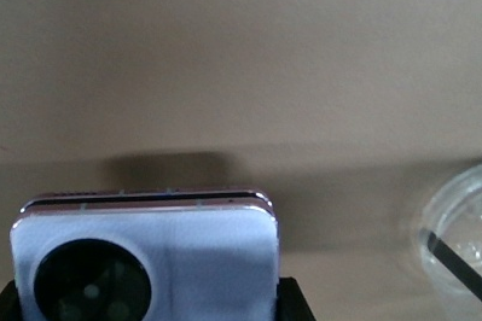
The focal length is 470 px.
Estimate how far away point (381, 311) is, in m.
0.19
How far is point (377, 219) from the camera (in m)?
0.17
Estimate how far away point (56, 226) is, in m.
0.12
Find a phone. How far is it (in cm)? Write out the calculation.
Pixel: (147, 289)
Edge pixels: (21, 299), (276, 299)
Span in pixels = 276 − 21 = 255 px
Physical span ≈ 7.1 cm
Depth = focal length × physical span ÷ span in pixels = 470 × 7.1 ÷ 255 = 13.1 cm
